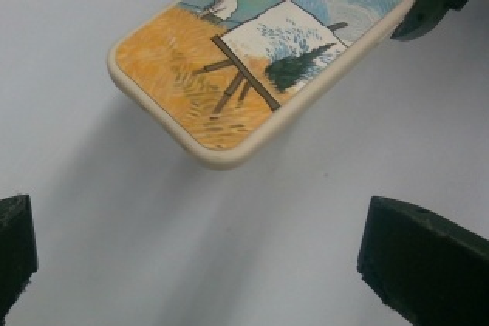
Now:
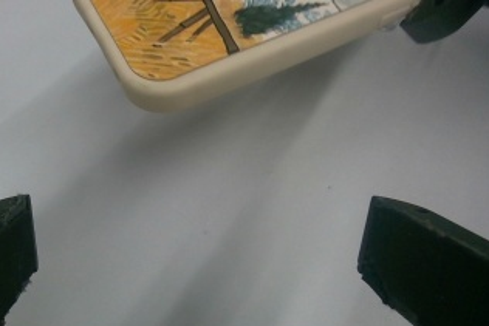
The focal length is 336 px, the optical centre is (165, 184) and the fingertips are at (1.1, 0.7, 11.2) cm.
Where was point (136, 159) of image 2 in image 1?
[155, 174]
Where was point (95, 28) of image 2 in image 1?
[151, 110]
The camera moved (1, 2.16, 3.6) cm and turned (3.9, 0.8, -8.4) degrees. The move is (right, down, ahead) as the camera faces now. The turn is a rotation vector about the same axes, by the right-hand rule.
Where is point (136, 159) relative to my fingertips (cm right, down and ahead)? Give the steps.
Match in image 1: (155, 174)
Lens distortion: small
Without the rotation = (155, 174) rotated by (-3.9, -0.8, 8.4) degrees = (150, 195)
Parallax in y = 195 - 159 = 36 px
Pixels from centre = 195 - 184 = 11 px
Depth = (focal length * move down - pixels from centre * move ahead) / parallax = (336 * 2.16 - 11 * 3.6) / 36 = (725.76 - 39.6) / 36 = 686.16 / 36 = 19.1 cm
Right of the camera = (x - centre x) * depth / focal length = (136 - 165) * 19.1 / 336 = -1.6 cm
Down from the camera = (y - centre y) * depth / focal length = (159 - 184) * 19.1 / 336 = -1.4 cm
From the fingertips = (right, down, depth) - fingertips = (-1.6, -1.4, 19.1) - (1.1, 0.7, 11.2) = (-2.7, -2.1, 7.9) cm
Between the fingers? no
